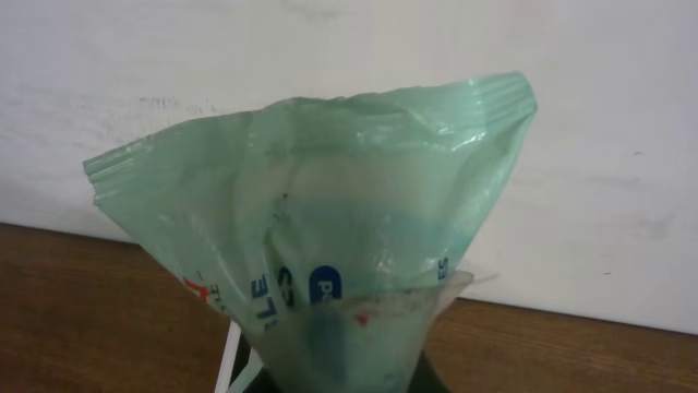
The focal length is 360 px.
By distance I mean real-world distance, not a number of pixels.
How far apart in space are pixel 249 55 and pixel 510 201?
0.148 m

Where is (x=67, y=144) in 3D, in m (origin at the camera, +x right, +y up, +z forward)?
(-0.181, 0.033, 0.227)

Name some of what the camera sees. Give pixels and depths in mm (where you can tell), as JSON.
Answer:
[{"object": "white wall", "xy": [611, 164], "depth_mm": 159}, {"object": "thin green bag", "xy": [328, 219]}]

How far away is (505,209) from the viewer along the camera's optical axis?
0.190 metres

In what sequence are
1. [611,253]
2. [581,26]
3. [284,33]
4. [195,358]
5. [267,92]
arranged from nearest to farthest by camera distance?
[581,26], [284,33], [267,92], [611,253], [195,358]

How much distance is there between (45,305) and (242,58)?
251mm

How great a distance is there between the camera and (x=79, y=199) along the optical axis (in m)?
0.271

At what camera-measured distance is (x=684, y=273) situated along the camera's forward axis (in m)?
0.197

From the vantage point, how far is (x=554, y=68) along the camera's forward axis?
5.32 inches

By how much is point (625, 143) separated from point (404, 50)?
0.103 m

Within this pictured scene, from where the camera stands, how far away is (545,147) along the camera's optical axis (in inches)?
6.31

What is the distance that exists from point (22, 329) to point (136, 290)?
0.076 m

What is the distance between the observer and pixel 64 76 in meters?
0.188

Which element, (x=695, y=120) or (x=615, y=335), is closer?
(x=695, y=120)

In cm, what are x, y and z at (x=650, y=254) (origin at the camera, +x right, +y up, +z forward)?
(16.7, -3.3, 19.2)

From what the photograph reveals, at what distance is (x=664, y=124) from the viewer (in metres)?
0.142

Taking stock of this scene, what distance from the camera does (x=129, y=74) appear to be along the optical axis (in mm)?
178

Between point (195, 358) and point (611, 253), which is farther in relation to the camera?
point (195, 358)
